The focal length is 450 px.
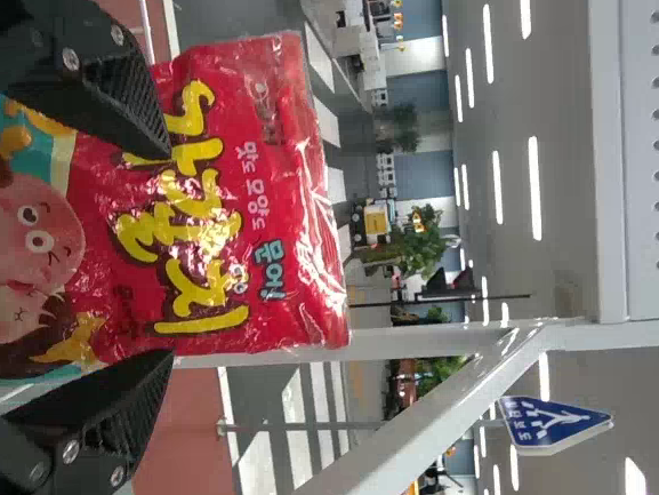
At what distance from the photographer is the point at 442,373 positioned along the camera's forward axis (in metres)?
9.531

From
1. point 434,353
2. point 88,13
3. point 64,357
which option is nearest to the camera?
point 88,13

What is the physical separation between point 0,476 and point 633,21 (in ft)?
1.001

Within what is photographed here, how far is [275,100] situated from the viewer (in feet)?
0.709

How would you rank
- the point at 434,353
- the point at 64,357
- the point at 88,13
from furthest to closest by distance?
the point at 434,353 → the point at 64,357 → the point at 88,13

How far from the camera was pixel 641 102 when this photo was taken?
229mm

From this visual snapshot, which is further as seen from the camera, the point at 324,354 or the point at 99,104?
the point at 324,354

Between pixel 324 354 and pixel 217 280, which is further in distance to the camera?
pixel 324 354

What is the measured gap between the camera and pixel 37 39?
9.9cm

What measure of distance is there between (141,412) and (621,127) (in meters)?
0.260

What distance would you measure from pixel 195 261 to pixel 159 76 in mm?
88

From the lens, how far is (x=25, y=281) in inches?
7.69

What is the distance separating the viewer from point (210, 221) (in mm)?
213

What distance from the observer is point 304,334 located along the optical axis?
0.794ft

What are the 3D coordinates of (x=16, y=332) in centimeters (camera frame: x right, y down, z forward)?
(-13.5, 3.7, 19.7)

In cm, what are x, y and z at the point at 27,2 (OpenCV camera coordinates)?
(-6.3, -5.2, 9.7)

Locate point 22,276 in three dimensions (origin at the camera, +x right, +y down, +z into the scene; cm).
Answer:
(-13.1, 1.2, 19.4)

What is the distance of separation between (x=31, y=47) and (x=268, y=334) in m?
0.165

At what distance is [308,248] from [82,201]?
0.104 m

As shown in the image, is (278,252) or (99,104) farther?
(278,252)

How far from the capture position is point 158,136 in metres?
0.148

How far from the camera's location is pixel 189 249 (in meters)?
0.212

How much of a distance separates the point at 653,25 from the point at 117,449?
29.8 cm
